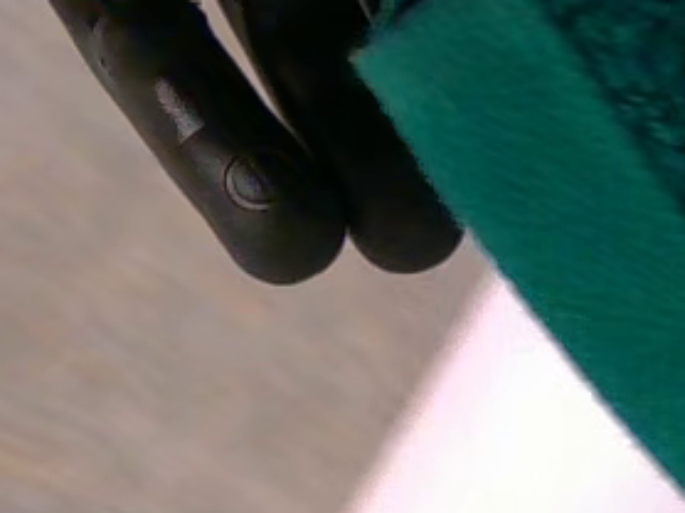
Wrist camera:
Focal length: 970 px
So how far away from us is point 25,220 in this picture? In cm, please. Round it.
approx. 63 cm
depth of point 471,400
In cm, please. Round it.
approx. 66 cm
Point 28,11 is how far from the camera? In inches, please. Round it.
approx. 24 in
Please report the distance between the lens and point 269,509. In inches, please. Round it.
approx. 28 in
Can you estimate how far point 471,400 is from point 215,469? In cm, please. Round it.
approx. 18 cm
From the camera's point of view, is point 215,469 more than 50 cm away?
yes
